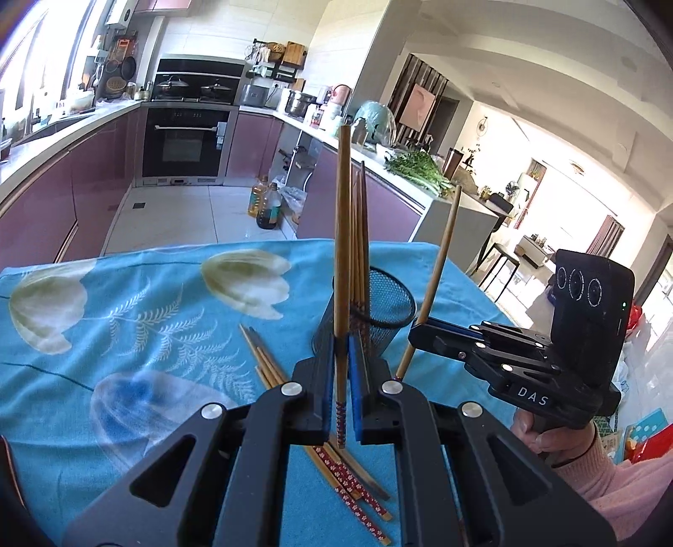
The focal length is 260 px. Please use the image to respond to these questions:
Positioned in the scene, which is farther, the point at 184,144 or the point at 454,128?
the point at 454,128

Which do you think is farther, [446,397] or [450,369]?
[450,369]

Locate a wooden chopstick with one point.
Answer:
[342,236]

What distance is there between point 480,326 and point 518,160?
6.745 meters

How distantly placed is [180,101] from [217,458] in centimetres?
246.2

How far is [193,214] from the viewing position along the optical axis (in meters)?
1.733

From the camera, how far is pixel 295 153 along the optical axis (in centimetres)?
172.0

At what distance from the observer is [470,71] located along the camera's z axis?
8.609 ft

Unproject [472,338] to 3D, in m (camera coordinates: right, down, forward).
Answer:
(0.090, 0.045, 0.155)

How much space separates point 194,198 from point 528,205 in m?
6.609

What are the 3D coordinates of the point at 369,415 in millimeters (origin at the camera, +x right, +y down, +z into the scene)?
(10, 45, 72)

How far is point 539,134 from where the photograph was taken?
11.475 feet

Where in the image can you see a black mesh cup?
(385,332)

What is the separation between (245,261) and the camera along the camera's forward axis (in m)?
0.353

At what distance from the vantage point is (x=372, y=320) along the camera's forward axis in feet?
0.723

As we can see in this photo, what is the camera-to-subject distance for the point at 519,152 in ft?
14.887

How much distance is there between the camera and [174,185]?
6.488 feet

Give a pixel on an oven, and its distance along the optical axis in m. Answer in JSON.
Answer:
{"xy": [180, 143], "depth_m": 1.758}

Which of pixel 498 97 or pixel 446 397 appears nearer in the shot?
pixel 446 397

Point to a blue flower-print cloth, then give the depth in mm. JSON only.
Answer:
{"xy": [125, 337], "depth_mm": 200}

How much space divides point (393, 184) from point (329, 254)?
62.1 cm
